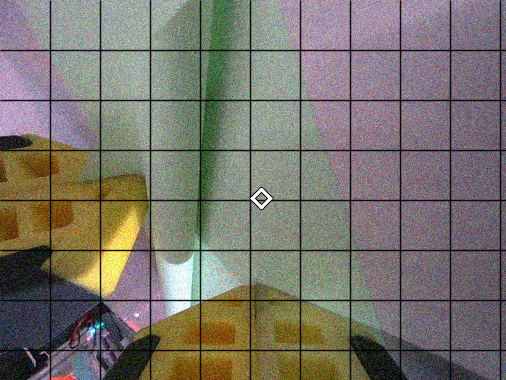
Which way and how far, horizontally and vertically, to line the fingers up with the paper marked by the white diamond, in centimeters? right 0.1 cm; up 3.8 cm
